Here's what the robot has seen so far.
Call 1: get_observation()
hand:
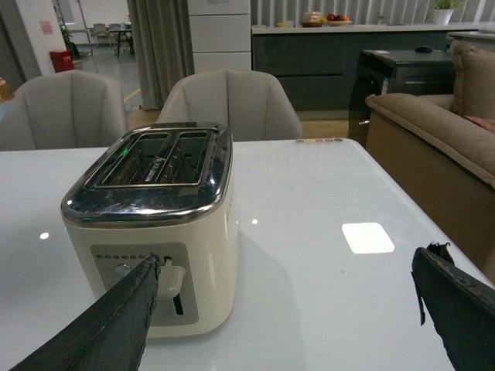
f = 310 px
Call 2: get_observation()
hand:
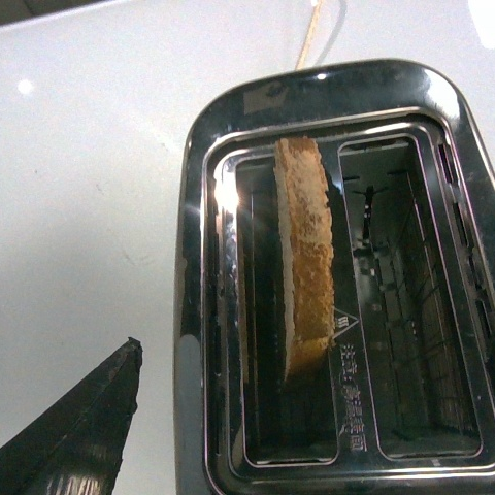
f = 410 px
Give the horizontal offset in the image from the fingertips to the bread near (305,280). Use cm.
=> right 0.7 centimetres
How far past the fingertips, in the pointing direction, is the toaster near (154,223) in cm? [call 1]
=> around 13.0 centimetres
